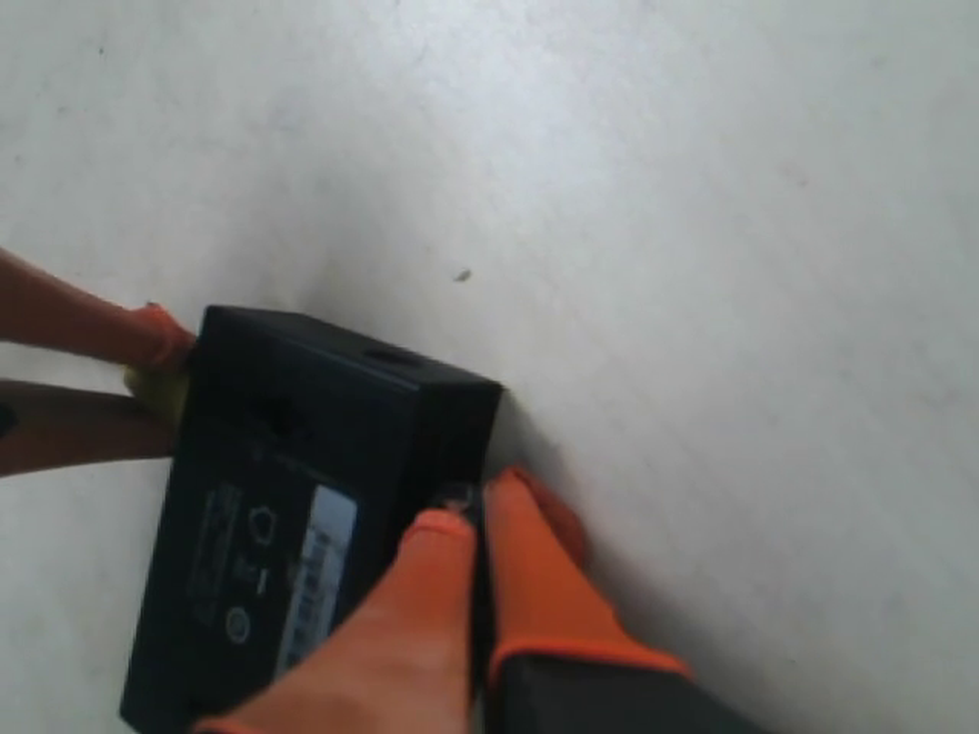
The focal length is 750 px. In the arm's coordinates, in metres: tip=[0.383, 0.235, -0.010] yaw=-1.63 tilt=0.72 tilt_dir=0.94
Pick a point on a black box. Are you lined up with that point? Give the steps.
Black box: at (325, 431)
Going straight down, the gripper lands at: (483, 533)
Gap right in the image ≈ -0.013 m
Gap up in the image ≈ 0.017 m
Image right, in the arm's axes = (cos(yaw), sin(yaw)) = (cos(-1.63), sin(-1.63)) = (-0.059, -0.998)
Image up, in the arm's axes = (-sin(yaw), cos(yaw)) = (0.998, -0.059)
Move = gap right × image right + gap up × image up = -0.013 × (-0.059, -0.998) + 0.017 × (0.998, -0.059) = (0.018, 0.012) m
New position = tip + move = (0.383, 0.235) + (0.018, 0.012) = (0.401, 0.247) m
Length of the move = √(0.018² + 0.012²) = 0.022 m
Lined up (within 0.02 m)? 0.022 ≥ 0.02, so no
